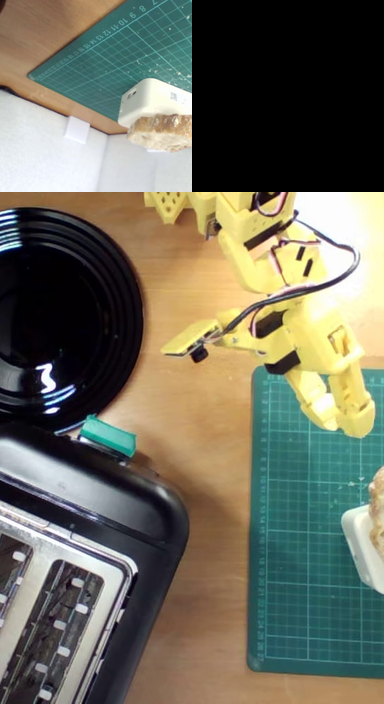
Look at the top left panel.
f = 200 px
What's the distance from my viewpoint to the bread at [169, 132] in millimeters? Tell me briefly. 268 millimetres, roughly.
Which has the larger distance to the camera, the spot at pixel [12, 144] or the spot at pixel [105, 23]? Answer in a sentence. That would be the spot at pixel [12, 144].
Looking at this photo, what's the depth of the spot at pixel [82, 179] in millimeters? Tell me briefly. Roughly 593 millimetres from the viewpoint.
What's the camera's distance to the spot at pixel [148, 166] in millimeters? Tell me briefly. 507 millimetres.
